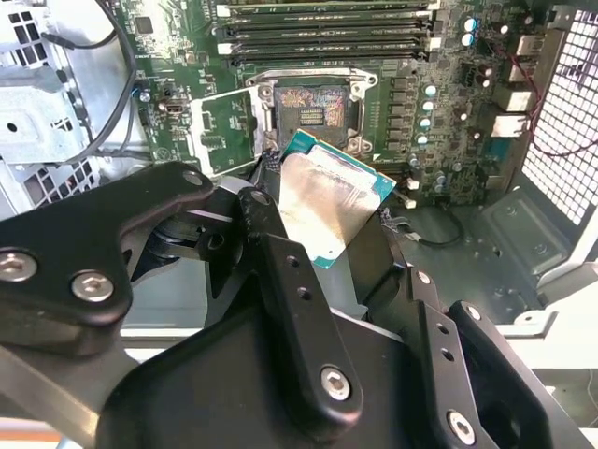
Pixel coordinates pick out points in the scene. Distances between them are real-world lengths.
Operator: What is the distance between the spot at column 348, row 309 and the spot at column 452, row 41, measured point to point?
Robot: 20.9cm
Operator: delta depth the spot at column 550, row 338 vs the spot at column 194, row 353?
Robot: 17.1cm
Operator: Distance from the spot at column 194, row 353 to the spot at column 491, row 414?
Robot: 7.4cm
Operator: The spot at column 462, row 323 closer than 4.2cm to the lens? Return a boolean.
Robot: false
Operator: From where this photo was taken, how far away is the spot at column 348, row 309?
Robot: 25.9cm
